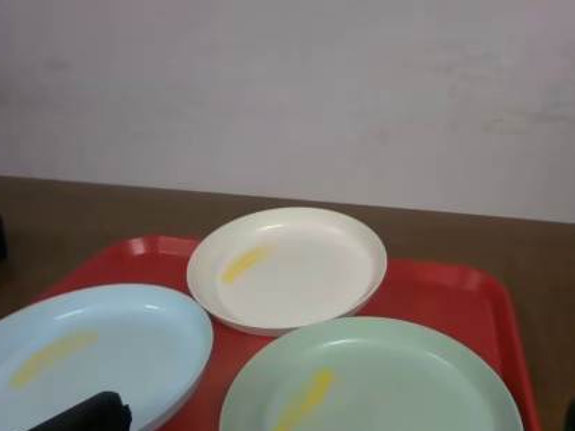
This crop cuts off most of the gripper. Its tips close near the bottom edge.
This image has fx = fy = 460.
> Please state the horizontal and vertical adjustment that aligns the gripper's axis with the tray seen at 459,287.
11.2cm right, then 14.5cm down
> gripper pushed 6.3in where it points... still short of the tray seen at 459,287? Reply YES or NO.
YES
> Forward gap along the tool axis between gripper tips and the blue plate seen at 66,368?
20.3cm
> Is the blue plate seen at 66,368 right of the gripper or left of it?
left
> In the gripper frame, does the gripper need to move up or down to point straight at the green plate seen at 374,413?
down
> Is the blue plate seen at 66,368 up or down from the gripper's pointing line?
down
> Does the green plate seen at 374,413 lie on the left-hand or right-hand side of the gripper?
right
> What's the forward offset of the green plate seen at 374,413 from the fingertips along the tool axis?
16.4cm
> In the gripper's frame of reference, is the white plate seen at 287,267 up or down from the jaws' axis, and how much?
13.5cm down
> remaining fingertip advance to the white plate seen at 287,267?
34.0cm
